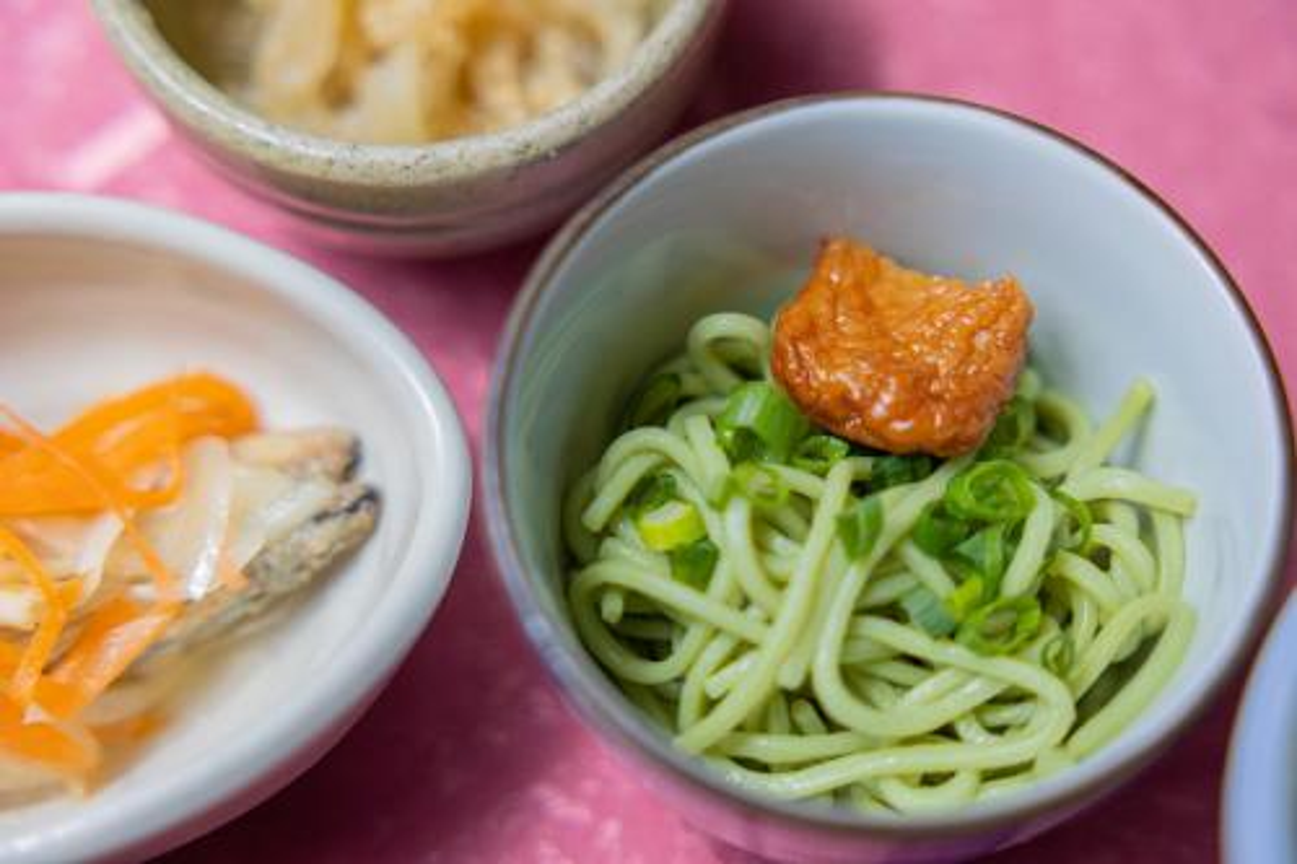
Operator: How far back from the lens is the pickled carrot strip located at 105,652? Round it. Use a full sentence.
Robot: The depth of the pickled carrot strip located at 105,652 is 14 in.
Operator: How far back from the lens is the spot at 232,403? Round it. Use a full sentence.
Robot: The depth of the spot at 232,403 is 15 in.
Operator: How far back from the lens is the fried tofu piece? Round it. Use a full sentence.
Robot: The depth of the fried tofu piece is 13 in.
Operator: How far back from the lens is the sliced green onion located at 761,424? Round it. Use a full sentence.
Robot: The depth of the sliced green onion located at 761,424 is 13 in.
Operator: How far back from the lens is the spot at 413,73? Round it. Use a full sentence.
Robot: The depth of the spot at 413,73 is 15 in.
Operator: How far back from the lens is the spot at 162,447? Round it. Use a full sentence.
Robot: The depth of the spot at 162,447 is 14 in.
